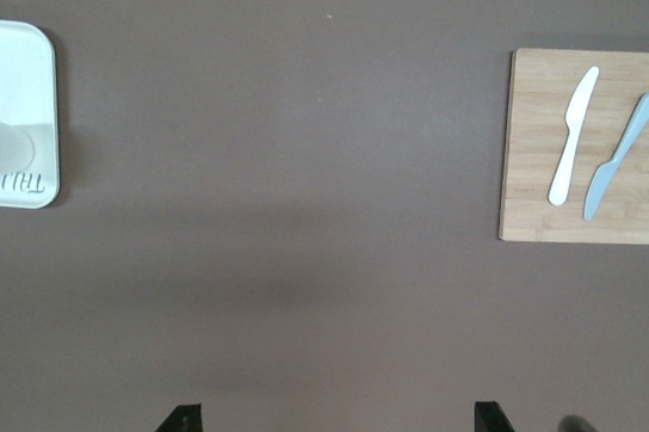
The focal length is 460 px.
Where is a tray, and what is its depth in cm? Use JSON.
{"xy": [26, 85], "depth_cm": 55.4}
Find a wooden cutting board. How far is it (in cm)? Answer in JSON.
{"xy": [629, 150], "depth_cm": 58.6}
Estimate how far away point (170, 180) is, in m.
0.59
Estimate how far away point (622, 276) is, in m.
0.63
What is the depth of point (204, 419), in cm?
64.3
